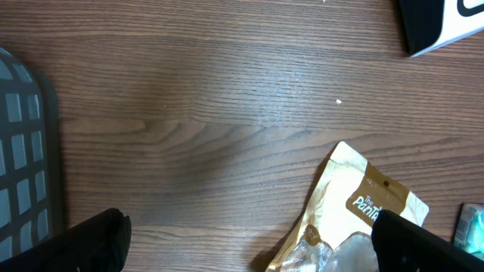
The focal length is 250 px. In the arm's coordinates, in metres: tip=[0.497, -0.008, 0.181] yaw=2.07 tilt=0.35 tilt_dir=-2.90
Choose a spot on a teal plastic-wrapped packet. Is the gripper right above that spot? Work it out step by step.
Teal plastic-wrapped packet: at (470, 233)
Spot straight below the gripper: (226, 146)
Error right in the image ≈ 0.297 m
Error up in the image ≈ -0.104 m
Image right, in the arm's axes = (cos(yaw), sin(yaw)) = (cos(2.07), sin(2.07)) = (-0.479, 0.878)
Image up, in the arm's axes = (-sin(yaw), cos(yaw)) = (-0.878, -0.479)
Move = error right * image right + error up * image up = 0.297 * (-0.479, 0.878) + (-0.104) * (-0.878, -0.479) = (-0.051, 0.311) m
Target = tip + move = (0.497, -0.008) + (-0.051, 0.311) = (0.446, 0.303) m
Length of the move = sqrt((-0.051)^2 + 0.311^2) = 0.315 m
Lined up (within 0.02 m)? 0.315 >= 0.02, so no
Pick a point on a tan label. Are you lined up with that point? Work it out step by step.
Tan label: at (380, 193)
Spot straight below the gripper: (226, 146)
Error right in the image ≈ 0.181 m
Error up in the image ≈ -0.053 m
Image right, in the arm's axes = (cos(yaw), sin(yaw)) = (cos(2.07), sin(2.07)) = (-0.479, 0.878)
Image up, in the arm's axes = (-sin(yaw), cos(yaw)) = (-0.878, -0.479)
Move = error right * image right + error up * image up = 0.181 * (-0.479, 0.878) + (-0.053) * (-0.878, -0.479) = (-0.040, 0.184) m
Target = tip + move = (0.497, -0.008) + (-0.040, 0.184) = (0.457, 0.176) m
Length of the move = sqrt((-0.040)^2 + 0.184^2) = 0.188 m
Lined up (within 0.02 m)? 0.188 >= 0.02, so no
